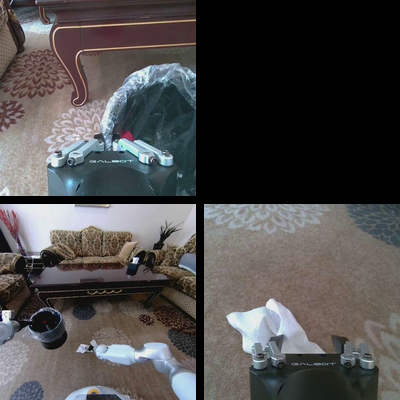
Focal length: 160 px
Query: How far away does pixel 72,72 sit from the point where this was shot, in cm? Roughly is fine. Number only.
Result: 72
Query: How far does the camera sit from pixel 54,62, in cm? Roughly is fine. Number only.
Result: 119
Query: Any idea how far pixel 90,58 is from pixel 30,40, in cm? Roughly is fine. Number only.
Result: 69
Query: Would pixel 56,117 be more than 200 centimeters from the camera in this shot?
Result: nope
